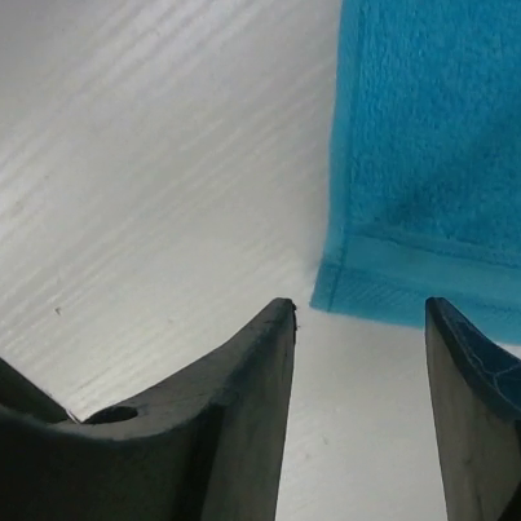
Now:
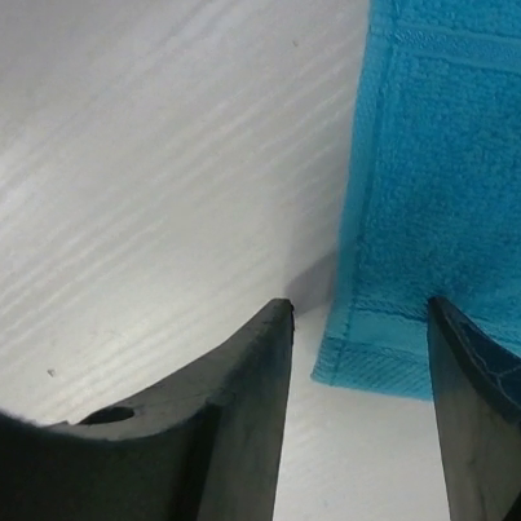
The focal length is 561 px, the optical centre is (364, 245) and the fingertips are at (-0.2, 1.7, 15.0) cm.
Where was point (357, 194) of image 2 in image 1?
[344, 109]
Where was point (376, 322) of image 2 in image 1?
[370, 248]
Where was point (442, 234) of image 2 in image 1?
[425, 148]
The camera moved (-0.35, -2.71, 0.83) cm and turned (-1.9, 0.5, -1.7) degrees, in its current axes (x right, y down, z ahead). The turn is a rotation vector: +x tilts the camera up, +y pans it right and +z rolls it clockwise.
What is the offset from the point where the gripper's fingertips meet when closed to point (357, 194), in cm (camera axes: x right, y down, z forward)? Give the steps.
In image 1: (344, 109)
Lens distortion: small
Corrected for the turn = (344, 109) rotated by (1.9, -0.5, 1.7) degrees = (343, 88)
Shift in y = 88 - 194 = -106 px
Pixels from centre = 88 - 245 = -157 px
Depth = (focal length * move down - pixels from centre * move ahead) / shift = (561 * (-2.71) - (-157) * 0.83) / (-106) = (-1520.31 - (-130.31)) / (-106) = -1390 / (-106) = 13.1 cm
Right of the camera = (x - centre x) * depth / focal length = (357 - 364) * 13.1 / 561 = -0.2 cm
Down from the camera = (y - centre y) * depth / focal length = (194 - 245) * 13.1 / 561 = -1.2 cm
From the fingertips = (right, down, depth) - fingertips = (-0.2, -1.2, 13.1) - (-0.2, 1.7, 15.0) = (0.0, -2.9, -1.9) cm
Between the fingers? no
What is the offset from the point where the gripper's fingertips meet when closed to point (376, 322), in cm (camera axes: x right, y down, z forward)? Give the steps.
In image 1: (370, 248)
Lens distortion: small
Corrected for the turn = (370, 248) rotated by (1.9, -0.5, 1.7) degrees = (365, 229)
Shift in y = 229 - 322 = -93 px
Pixels from centre = 229 - 245 = -16 px
Depth = (focal length * move down - pixels from centre * move ahead) / shift = (561 * (-2.71) - (-16) * 0.83) / (-93) = (-1520.31 - (-13.28)) / (-93) = -1507.03 / (-93) = 16.2 cm
Right of the camera = (x - centre x) * depth / focal length = (376 - 364) * 16.2 / 561 = 0.3 cm
Down from the camera = (y - centre y) * depth / focal length = (322 - 245) * 16.2 / 561 = 2.2 cm
From the fingertips = (right, down, depth) - fingertips = (0.3, 2.2, 16.2) - (-0.2, 1.7, 15.0) = (0.5, 0.5, 1.2) cm
Between the fingers? maybe
